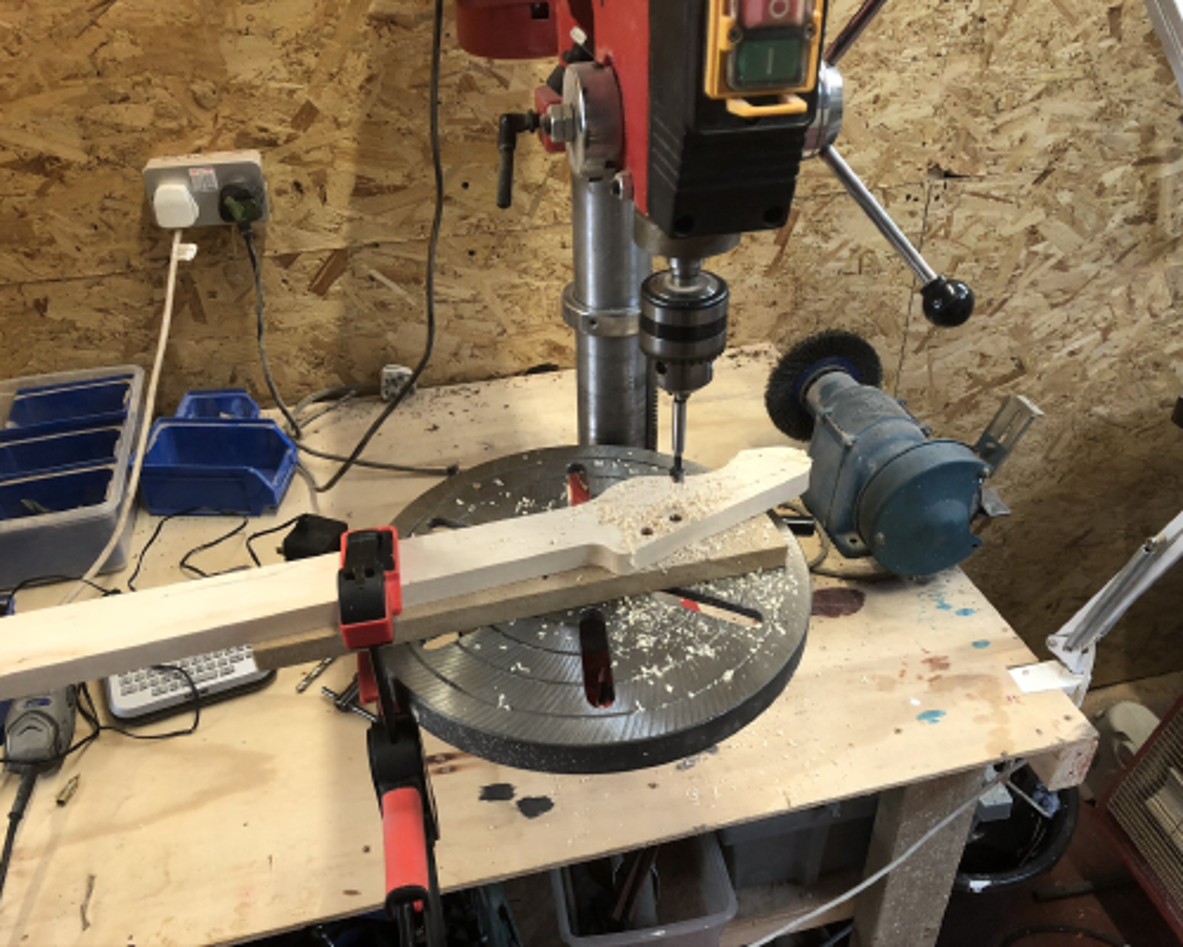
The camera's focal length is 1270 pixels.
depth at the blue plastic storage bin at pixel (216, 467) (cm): 130.4
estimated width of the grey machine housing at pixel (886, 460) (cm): 25.5
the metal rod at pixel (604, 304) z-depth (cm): 111.3
